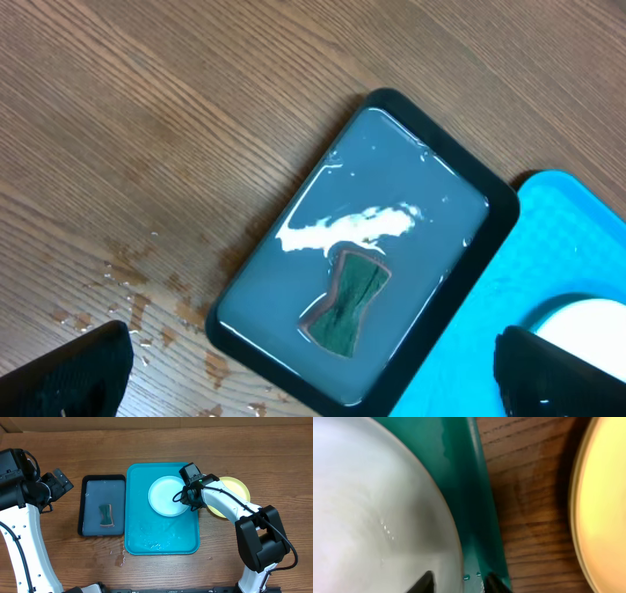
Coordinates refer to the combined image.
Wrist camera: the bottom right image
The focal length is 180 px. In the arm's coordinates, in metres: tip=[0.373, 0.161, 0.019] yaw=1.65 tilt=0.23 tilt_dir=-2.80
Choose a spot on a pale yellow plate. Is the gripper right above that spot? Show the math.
Pale yellow plate: pixel (615, 516)
Going straight down, the gripper lands at: (460, 566)
Error right in the picture ≈ 0.087 m
Error up in the picture ≈ 0.033 m
Picture right, in the arm's axes = (cos(yaw), sin(yaw)) = (cos(1.65), sin(1.65)) = (-0.079, 0.997)
Picture up, in the arm's axes = (-sin(yaw), cos(yaw)) = (-0.997, -0.079)
Move = error right × picture right + error up × picture up = 0.087 × (-0.079, 0.997) + 0.033 × (-0.997, -0.079) = (-0.040, 0.084) m
Target = tip + move = (0.373, 0.161) + (-0.040, 0.084) = (0.333, 0.245) m
Length of the move = √((-0.040)² + 0.084²) = 0.093 m
Lined up (within 0.02 m)? 0.093 ≥ 0.02, so no
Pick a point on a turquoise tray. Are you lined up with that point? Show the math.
Turquoise tray: pixel (471, 499)
Going straight down, the gripper lands at: (460, 566)
Error right in the picture ≈ 0.007 m
Error up in the picture ≈ 0.041 m
Picture right, in the arm's axes = (cos(yaw), sin(yaw)) = (cos(1.65), sin(1.65)) = (-0.079, 0.997)
Picture up, in the arm's axes = (-sin(yaw), cos(yaw)) = (-0.997, -0.079)
Move = error right × picture right + error up × picture up = 0.007 × (-0.079, 0.997) + 0.041 × (-0.997, -0.079) = (-0.041, 0.004) m
Target = tip + move = (0.373, 0.161) + (-0.041, 0.004) = (0.332, 0.165) m
Length of the move = √((-0.041)² + 0.004²) = 0.041 m
Lined up (within 0.02 m)? 0.041 ≥ 0.02, so no
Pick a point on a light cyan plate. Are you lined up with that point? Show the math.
Light cyan plate: pixel (355, 511)
Going straight down, the gripper lands at: (460, 566)
Error right in the picture ≈ -0.064 m
Error up in the picture ≈ 0.033 m
Picture right, in the arm's axes = (cos(yaw), sin(yaw)) = (cos(1.65), sin(1.65)) = (-0.079, 0.997)
Picture up, in the arm's axes = (-sin(yaw), cos(yaw)) = (-0.997, -0.079)
Move = error right × picture right + error up × picture up = -0.064 × (-0.079, 0.997) + 0.033 × (-0.997, -0.079) = (-0.028, -0.066) m
Target = tip + move = (0.373, 0.161) + (-0.028, -0.066) = (0.345, 0.095) m
Length of the move = √((-0.028)² + (-0.066)²) = 0.072 m
Lined up (within 0.02 m)? 0.072 ≥ 0.02, so no
